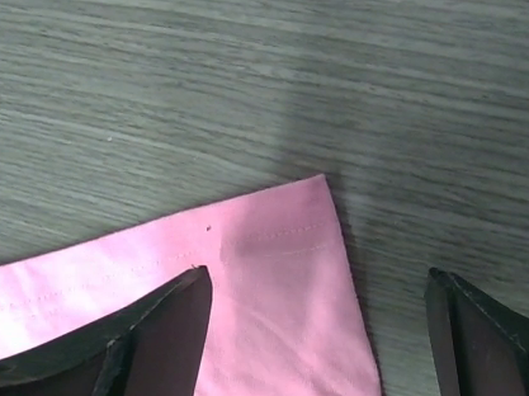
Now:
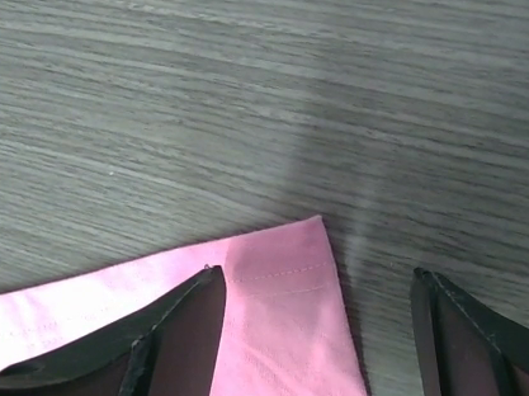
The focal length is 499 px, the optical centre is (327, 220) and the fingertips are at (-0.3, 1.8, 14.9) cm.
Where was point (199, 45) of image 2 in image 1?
[198, 4]
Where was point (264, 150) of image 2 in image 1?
[265, 110]
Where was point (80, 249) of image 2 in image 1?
[79, 218]
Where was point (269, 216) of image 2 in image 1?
[271, 177]
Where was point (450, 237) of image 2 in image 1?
[456, 193]
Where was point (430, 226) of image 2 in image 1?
[435, 182]
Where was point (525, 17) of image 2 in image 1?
out of view
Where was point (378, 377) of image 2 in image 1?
[384, 338]
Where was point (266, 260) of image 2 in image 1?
[269, 220]
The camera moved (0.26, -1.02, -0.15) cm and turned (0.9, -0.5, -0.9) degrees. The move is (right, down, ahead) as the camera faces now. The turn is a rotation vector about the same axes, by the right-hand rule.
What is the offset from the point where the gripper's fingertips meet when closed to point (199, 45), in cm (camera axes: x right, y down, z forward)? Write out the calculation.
Match in image 1: (198, 4)
Lens distortion: small
Corrected for the turn = (198, 4) rotated by (-0.9, 0.5, 0.9) degrees = (207, 12)
Parallax in y = 12 - 45 = -33 px
Pixels from centre = 12 - 220 = -208 px
Depth = (focal length × move down - pixels from centre × move ahead) / parallax = (499 × (-1.02) - (-208) × (-0.15)) / (-33) = (-508.98 - 31.2) / (-33) = -540.18 / (-33) = 16.4 cm
Right of the camera = (x - centre x) × depth / focal length = (199 - 327) × 16.4 / 499 = -4.2 cm
Down from the camera = (y - centre y) × depth / focal length = (45 - 220) × 16.4 / 499 = -5.8 cm
Offset = (right, down, depth) - fingertips = (-4.2, -5.8, 16.4) - (-0.3, 1.8, 14.9) = (-3.9, -7.6, 1.5) cm
Between the fingers? no
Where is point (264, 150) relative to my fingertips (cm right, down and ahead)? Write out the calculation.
Match in image 1: (265, 110)
Lens distortion: small
Corrected for the turn = (265, 110) rotated by (-0.9, 0.5, 0.9) degrees = (271, 117)
Parallax in y = 117 - 150 = -33 px
Pixels from centre = 117 - 220 = -103 px
Depth = (focal length × move down - pixels from centre × move ahead) / parallax = (499 × (-1.02) - (-103) × (-0.15)) / (-33) = (-508.98 - 15.45) / (-33) = -524.43 / (-33) = 15.9 cm
Right of the camera = (x - centre x) × depth / focal length = (264 - 327) × 15.9 / 499 = -2.0 cm
Down from the camera = (y - centre y) × depth / focal length = (150 - 220) × 15.9 / 499 = -2.2 cm
Offset = (right, down, depth) - fingertips = (-2.0, -2.2, 15.9) - (-0.3, 1.8, 14.9) = (-1.7, -4.0, 1.0) cm
Between the fingers? no
